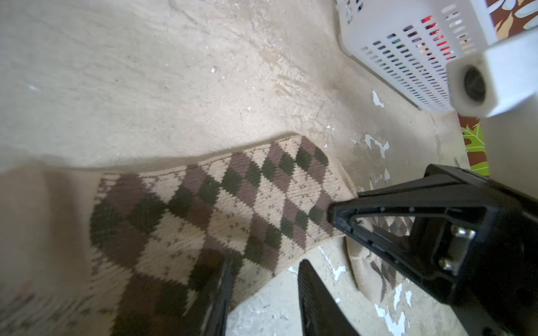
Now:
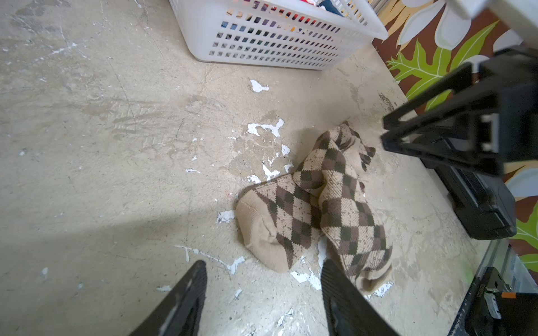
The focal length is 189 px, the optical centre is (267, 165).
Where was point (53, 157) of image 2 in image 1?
[232, 86]
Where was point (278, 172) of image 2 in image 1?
hidden
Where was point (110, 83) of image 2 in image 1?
[280, 36]
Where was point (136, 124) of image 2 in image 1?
[292, 87]
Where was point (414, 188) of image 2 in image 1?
hidden
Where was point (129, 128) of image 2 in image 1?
[287, 88]
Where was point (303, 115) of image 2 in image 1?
[403, 147]
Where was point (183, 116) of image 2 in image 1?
[324, 99]
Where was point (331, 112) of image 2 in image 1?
[421, 155]
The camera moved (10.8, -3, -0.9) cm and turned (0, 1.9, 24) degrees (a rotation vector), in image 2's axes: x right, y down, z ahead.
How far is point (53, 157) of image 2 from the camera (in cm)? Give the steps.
In image 1: (232, 86)
Lens distortion: small
Without the rotation = (232, 86) rotated by (0, -1.9, -24) degrees = (196, 108)
Parallax in x = 196 - 53 = 143 px
Pixels from centre = 196 - 267 = -71 px
Depth = (focal length * move right - pixels from centre * move ahead) / parallax = (189 * 10.8 - (-71) * (-0.9)) / 143 = (2041.2 - 63.9) / 143 = 1977.3 / 143 = 13.8 cm
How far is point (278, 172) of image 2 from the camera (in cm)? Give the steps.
In image 1: hidden, so can't triangulate
Depth by eye ≈ 22.6 cm
